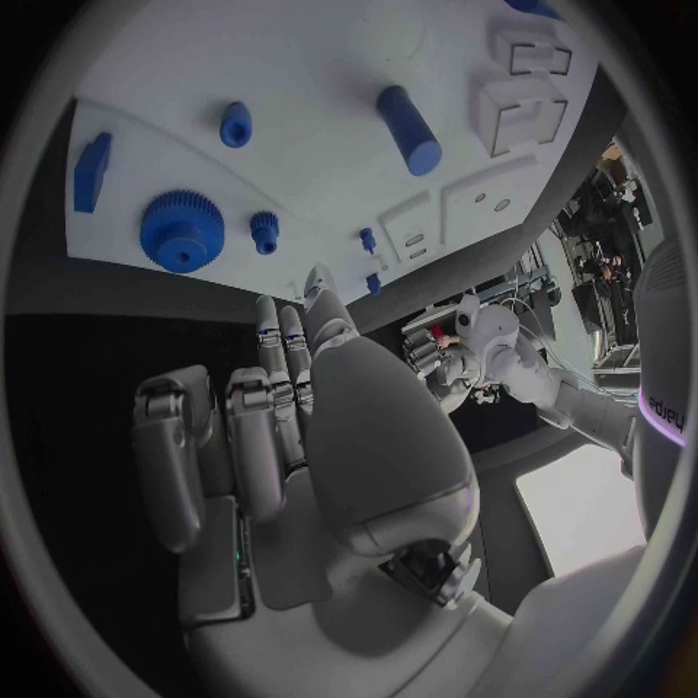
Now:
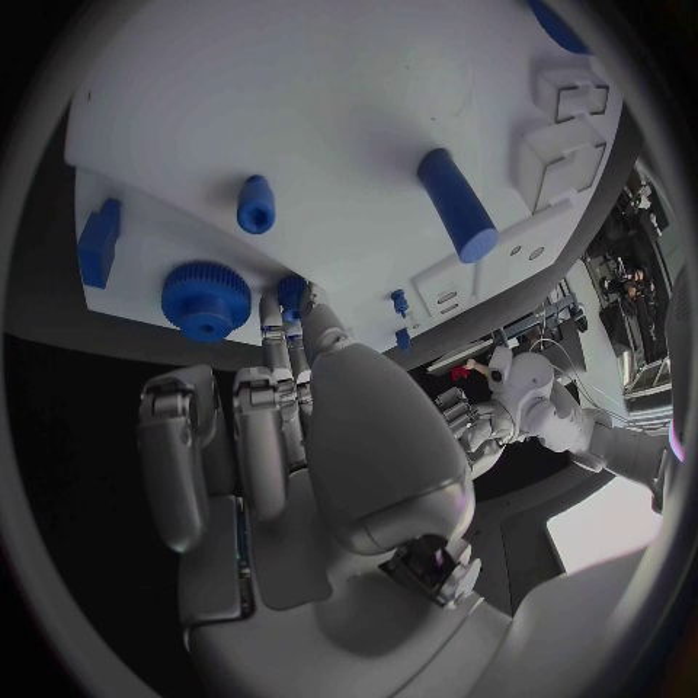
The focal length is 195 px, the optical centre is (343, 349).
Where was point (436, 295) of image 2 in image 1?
[404, 237]
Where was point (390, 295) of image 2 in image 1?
[359, 233]
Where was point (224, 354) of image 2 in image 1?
[198, 298]
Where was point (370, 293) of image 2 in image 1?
[339, 229]
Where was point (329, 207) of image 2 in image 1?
[298, 133]
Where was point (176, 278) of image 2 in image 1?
[156, 206]
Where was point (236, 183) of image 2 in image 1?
[219, 109]
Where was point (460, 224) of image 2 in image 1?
[408, 139]
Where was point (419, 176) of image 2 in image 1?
[379, 109]
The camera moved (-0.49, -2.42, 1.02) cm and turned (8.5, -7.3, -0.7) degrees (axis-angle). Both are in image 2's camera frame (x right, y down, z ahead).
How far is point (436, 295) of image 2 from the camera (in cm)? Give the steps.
In image 1: (404, 237)
Lens distortion: too large to triangulate
Depth by eye ≈ 18.9 cm
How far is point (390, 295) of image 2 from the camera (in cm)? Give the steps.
In image 1: (359, 233)
Lens distortion: too large to triangulate
Depth by eye ≈ 18.3 cm
